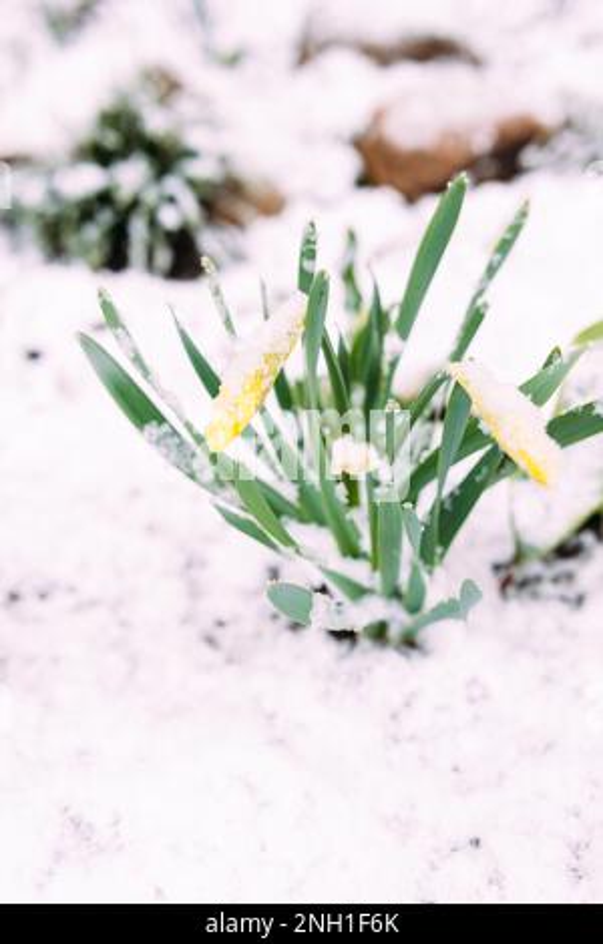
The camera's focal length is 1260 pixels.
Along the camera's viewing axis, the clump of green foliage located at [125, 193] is 41.3 in out.
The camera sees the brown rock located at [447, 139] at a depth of 41.5 in.
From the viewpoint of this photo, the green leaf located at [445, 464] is 23.5 in away.
